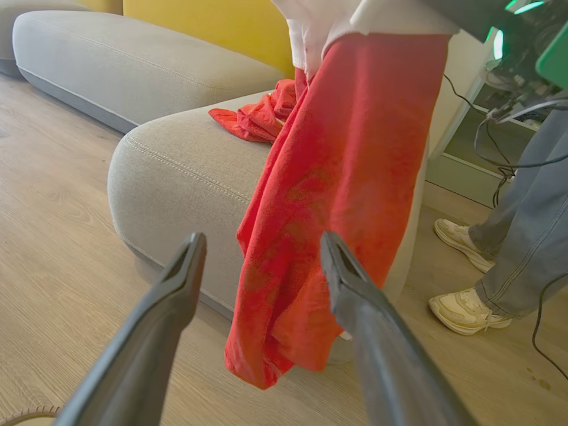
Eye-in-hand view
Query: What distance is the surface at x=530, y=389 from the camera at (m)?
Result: ~0.680 m
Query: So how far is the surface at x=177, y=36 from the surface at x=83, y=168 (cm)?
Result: ~66.6 cm
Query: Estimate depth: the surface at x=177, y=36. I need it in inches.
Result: ~44.9 in
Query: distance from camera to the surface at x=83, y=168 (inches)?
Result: ~36.0 in
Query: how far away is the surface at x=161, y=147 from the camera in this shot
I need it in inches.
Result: ~19.1 in
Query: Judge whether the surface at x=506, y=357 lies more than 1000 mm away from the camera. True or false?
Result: false
